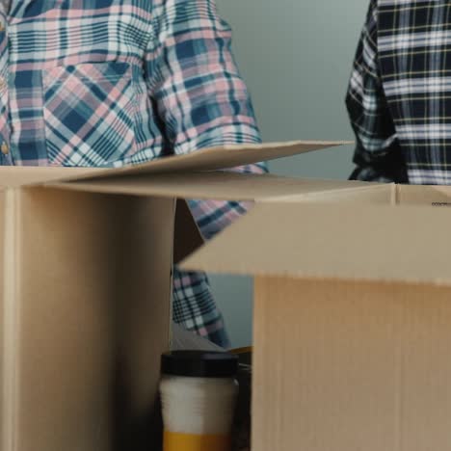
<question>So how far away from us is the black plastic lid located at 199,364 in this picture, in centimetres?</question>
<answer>141.1</answer>
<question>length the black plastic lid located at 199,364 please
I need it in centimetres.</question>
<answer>8.5</answer>
